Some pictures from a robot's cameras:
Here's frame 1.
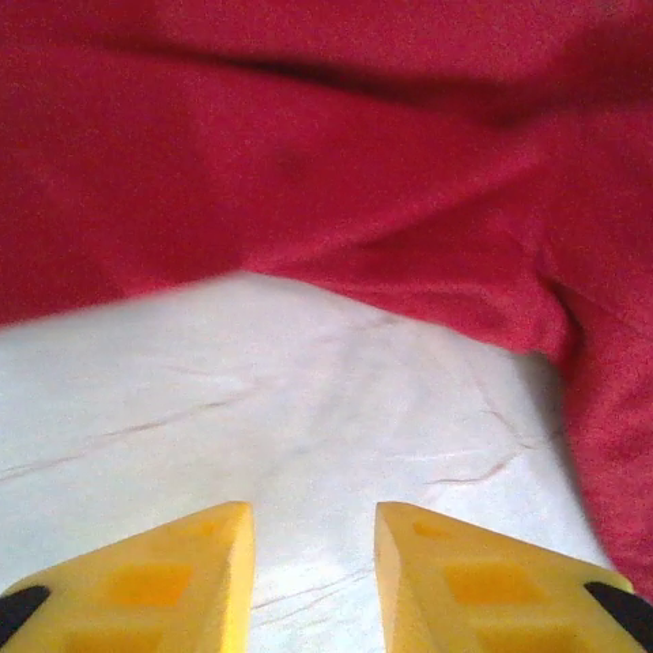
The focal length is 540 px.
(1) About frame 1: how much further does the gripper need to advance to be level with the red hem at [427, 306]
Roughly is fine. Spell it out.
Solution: five centimetres
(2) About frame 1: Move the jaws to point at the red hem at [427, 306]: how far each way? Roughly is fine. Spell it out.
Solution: three centimetres right, then two centimetres up
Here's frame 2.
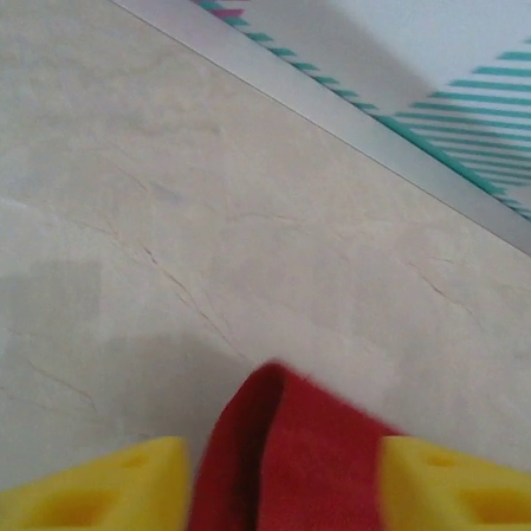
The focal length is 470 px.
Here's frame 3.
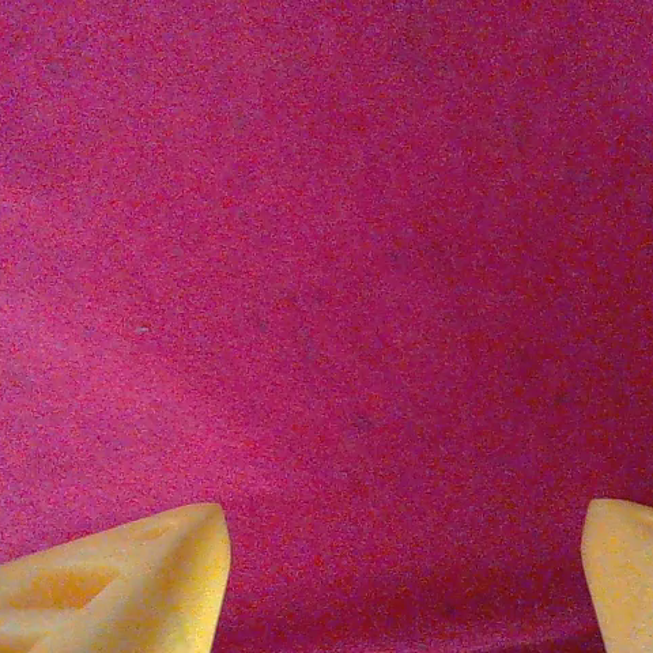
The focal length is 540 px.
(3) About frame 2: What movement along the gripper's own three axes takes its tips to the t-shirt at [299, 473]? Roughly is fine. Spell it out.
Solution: one centimetre right, then seven centimetres down, then six centimetres forward
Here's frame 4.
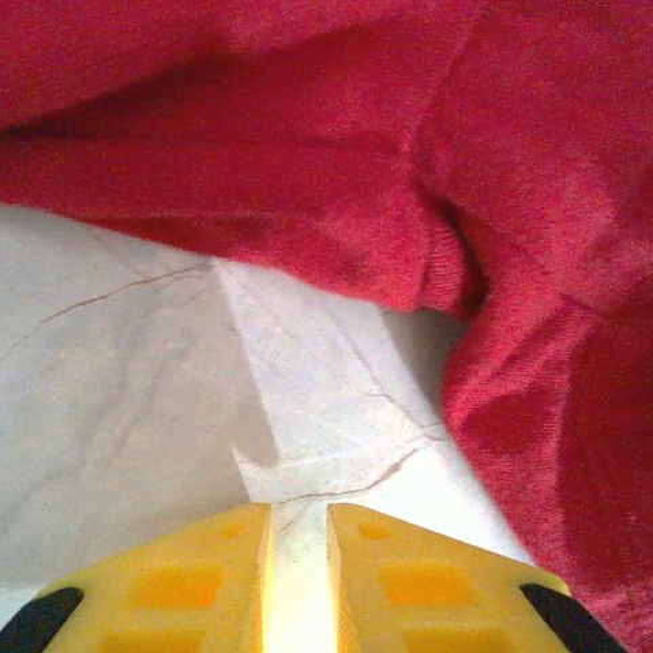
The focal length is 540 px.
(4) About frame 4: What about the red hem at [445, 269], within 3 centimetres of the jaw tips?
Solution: nope
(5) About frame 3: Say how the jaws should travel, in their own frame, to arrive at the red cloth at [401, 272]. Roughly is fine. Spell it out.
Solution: zero centimetres left, then four centimetres up, then three centimetres forward
